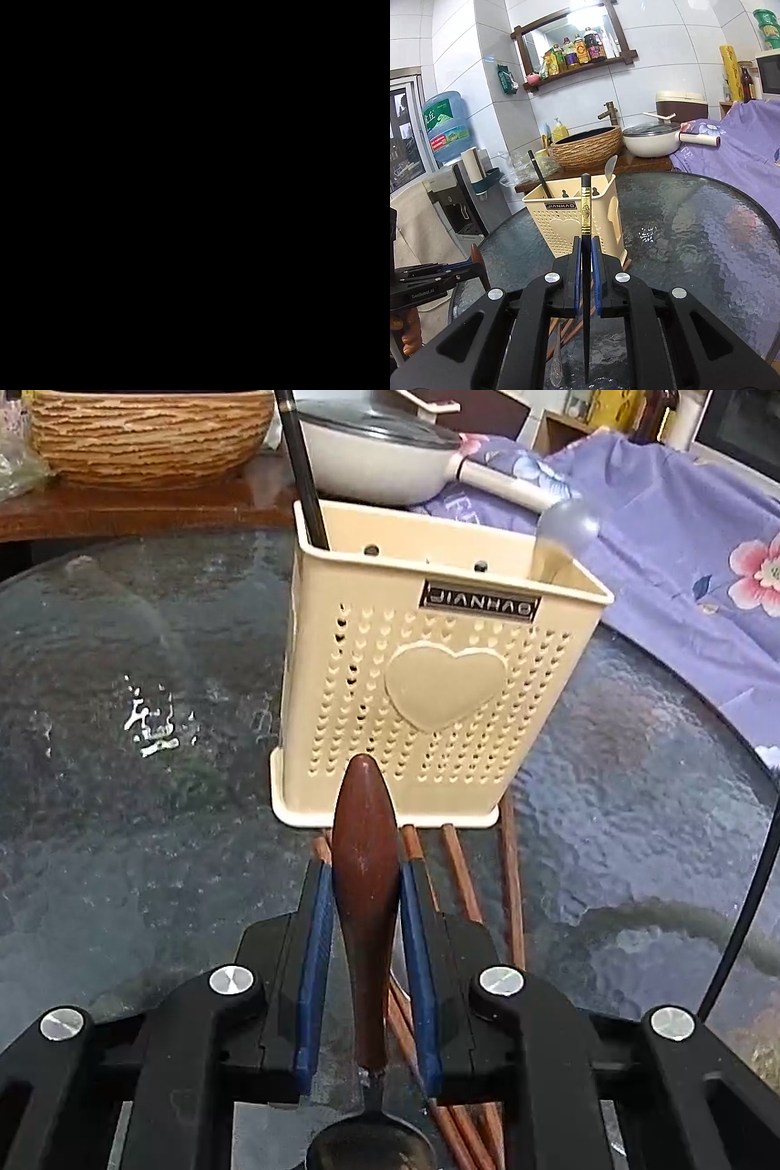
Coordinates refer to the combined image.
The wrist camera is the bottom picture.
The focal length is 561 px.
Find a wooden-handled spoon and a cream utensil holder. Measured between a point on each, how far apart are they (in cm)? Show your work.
Wooden-handled spoon: at (366, 873), depth ~ 11.4 cm
Cream utensil holder: at (435, 666), depth ~ 24.1 cm
Gap in the image plane ~ 6.5 cm
Depth gap = 24.1 - 11.4 = 12.7 cm
Distance = sqrt(gap in the image plane**2 + depth gap**2) = sqrt(6.5**2 + 12.7**2) = 14.3 cm
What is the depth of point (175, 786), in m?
0.30
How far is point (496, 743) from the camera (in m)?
0.28
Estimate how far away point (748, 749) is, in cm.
47.5
